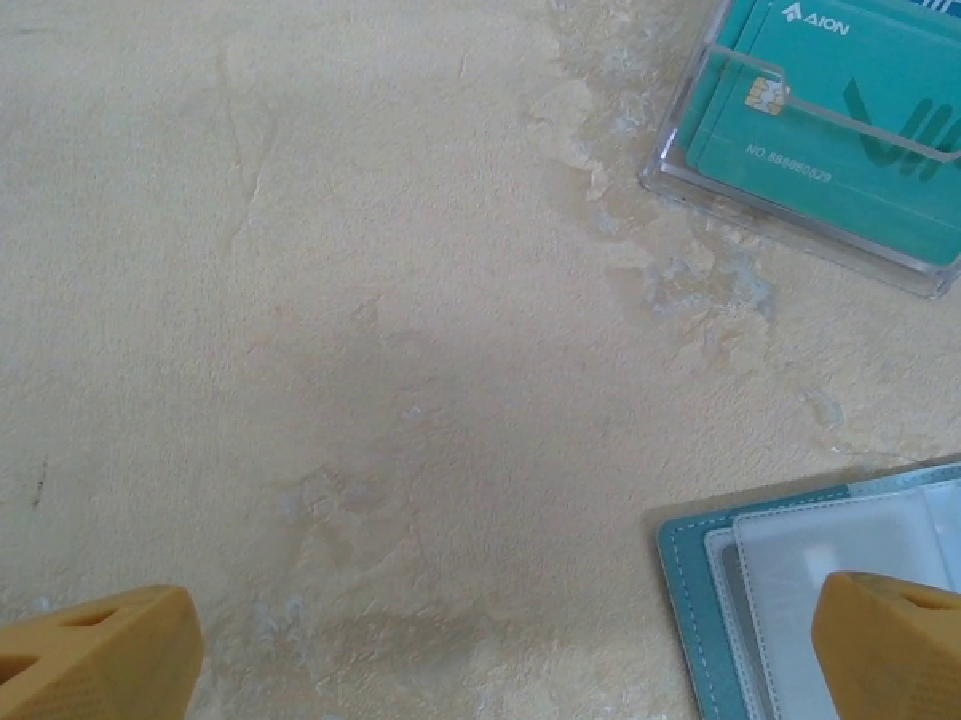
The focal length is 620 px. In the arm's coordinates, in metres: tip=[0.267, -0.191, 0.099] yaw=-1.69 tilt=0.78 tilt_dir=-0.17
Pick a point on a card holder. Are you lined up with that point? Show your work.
Card holder: at (875, 238)
Spot straight below the gripper: (482, 597)
Error right in the picture ≈ 0.127 m
Error up in the picture ≈ 0.113 m
Picture right, in the arm's axes = (cos(yaw), sin(yaw)) = (cos(-1.69), sin(-1.69)) = (-0.119, -0.993)
Picture up, in the arm's axes = (-sin(yaw), cos(yaw)) = (0.993, -0.119)
Move = error right * picture right + error up * picture up = 0.127 * (-0.119, -0.993) + 0.113 * (0.993, -0.119) = (0.097, -0.140) m
New position = tip + move = (0.267, -0.191) + (0.097, -0.140) = (0.364, -0.331) m
Length of the move = sqrt(0.097^2 + (-0.140)^2) = 0.170 m
Lined up (within 0.02 m)? 0.170 >= 0.02, so no
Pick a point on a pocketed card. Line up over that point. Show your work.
Pocketed card: at (910, 203)
Spot straight below the gripper: (482, 597)
Error right in the picture ≈ 0.133 m
Error up in the picture ≈ 0.119 m
Picture right, in the arm's axes = (cos(yaw), sin(yaw)) = (cos(-1.69), sin(-1.69)) = (-0.119, -0.993)
Picture up, in the arm's axes = (-sin(yaw), cos(yaw)) = (0.993, -0.119)
Move = error right * picture right + error up * picture up = 0.133 * (-0.119, -0.993) + 0.119 * (0.993, -0.119) = (0.102, -0.146) m
New position = tip + move = (0.267, -0.191) + (0.102, -0.146) = (0.369, -0.337) m
Length of the move = sqrt(0.102^2 + (-0.146)^2) = 0.178 m
Lined up before the move (within 0.02 m)? 0.178 >= 0.02, so no
